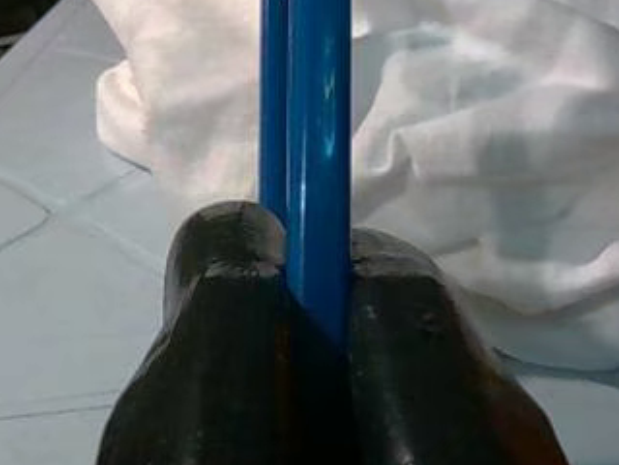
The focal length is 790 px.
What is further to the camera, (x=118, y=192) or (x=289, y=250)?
(x=118, y=192)

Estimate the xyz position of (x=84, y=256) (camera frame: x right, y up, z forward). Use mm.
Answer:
(-63, -7, 216)

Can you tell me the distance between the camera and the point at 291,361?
6.8 centimetres

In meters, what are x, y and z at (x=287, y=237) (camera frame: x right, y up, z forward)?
(-0.002, -0.001, 0.077)

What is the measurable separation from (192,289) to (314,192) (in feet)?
0.049

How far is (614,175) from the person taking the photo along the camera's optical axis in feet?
0.466

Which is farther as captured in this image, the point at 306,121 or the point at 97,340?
the point at 97,340

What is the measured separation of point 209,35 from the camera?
0.190 m

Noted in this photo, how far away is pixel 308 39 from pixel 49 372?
0.396ft

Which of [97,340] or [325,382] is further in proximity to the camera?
[97,340]

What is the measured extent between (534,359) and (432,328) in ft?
0.312

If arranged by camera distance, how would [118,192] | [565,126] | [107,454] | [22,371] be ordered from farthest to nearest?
[118,192], [22,371], [565,126], [107,454]

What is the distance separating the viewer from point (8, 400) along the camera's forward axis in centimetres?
16.7

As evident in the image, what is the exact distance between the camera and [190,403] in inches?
2.38

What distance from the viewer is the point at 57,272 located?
0.210 meters

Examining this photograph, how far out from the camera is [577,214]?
146 mm

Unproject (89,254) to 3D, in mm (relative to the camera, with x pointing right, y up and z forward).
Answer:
(-62, -6, 217)

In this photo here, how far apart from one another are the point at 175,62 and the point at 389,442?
0.147 metres

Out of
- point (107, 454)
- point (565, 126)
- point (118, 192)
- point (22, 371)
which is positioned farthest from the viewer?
point (118, 192)

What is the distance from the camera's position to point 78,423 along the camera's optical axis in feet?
0.522

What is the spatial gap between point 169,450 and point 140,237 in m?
0.170

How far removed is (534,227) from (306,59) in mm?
80

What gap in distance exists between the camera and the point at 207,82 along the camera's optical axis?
183 millimetres
